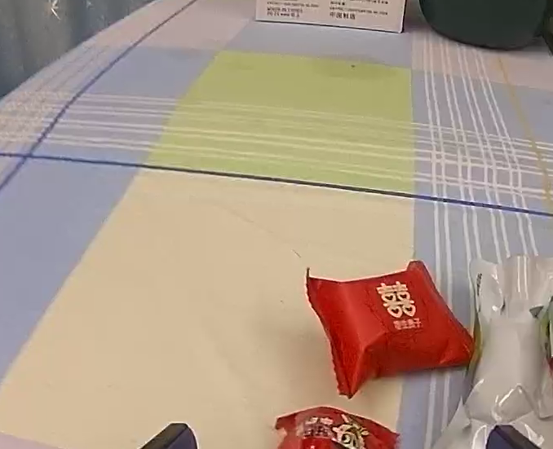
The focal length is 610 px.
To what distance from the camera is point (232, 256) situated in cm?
27.4

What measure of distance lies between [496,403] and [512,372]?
0.041ft

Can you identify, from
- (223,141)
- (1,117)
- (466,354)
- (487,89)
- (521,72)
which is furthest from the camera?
(521,72)

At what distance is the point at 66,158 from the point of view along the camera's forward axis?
34.4 centimetres

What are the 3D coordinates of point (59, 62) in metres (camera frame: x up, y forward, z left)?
(0.133, 0.462, 0.177)

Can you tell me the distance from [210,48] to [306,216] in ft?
0.787

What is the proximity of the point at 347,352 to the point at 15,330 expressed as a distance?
0.453 ft

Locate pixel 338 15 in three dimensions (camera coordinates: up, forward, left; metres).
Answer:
(0.190, 0.528, -0.053)

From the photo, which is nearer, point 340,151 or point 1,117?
point 340,151

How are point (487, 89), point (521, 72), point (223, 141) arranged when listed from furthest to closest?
point (521, 72) > point (487, 89) > point (223, 141)

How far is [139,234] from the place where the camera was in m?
0.287

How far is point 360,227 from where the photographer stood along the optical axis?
29.1 cm

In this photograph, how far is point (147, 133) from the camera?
0.365 meters

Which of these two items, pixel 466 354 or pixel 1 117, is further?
pixel 1 117

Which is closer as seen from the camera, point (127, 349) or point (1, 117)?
point (127, 349)

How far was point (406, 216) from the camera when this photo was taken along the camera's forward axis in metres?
0.298

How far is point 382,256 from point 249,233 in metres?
0.063

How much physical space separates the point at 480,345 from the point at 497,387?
0.025 meters

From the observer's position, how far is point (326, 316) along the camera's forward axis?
0.204 metres

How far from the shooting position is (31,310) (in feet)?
0.805

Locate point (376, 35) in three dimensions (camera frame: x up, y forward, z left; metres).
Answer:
(0.169, 0.517, -0.085)

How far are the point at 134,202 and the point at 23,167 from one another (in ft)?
0.284

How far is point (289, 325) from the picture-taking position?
23.9 centimetres
